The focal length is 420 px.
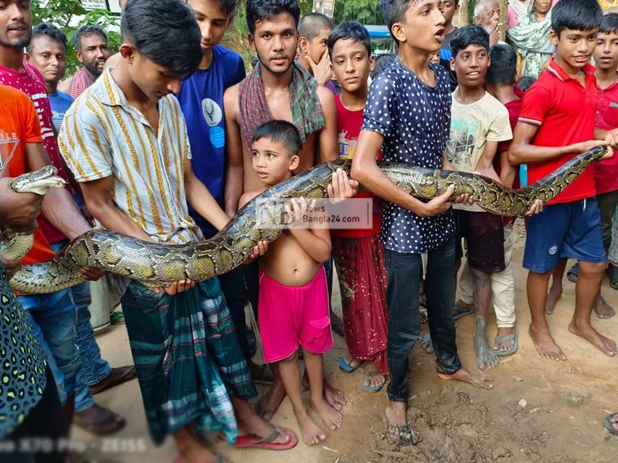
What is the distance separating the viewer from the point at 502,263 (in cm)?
417

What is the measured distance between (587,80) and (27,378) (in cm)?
477

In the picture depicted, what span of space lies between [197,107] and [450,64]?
2.83m

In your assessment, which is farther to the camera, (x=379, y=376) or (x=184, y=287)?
(x=379, y=376)

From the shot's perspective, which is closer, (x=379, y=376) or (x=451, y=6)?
(x=379, y=376)

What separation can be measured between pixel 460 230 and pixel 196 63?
9.90ft

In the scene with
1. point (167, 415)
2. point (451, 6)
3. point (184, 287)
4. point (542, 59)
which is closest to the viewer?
point (167, 415)

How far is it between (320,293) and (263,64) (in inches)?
73.3

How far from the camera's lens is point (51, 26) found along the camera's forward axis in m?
5.04

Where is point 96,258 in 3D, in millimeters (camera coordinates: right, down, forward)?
(-1303, 167, 2602)

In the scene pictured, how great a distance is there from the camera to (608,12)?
515cm

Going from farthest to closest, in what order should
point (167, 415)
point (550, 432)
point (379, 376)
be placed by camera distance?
1. point (379, 376)
2. point (550, 432)
3. point (167, 415)

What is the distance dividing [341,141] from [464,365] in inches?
96.3

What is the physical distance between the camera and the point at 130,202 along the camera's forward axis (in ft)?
8.35

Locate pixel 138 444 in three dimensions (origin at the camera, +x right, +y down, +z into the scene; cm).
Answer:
(-31, 39, 78)

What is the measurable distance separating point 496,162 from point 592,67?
3.94ft

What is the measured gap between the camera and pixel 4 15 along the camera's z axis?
3470 mm

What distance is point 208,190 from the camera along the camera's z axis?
132 inches

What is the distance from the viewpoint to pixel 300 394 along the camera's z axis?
3427mm

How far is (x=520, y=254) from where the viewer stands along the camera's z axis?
6257 mm

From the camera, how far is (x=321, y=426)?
11.4ft

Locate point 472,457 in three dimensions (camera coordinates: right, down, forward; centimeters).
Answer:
(121, 168, 311)
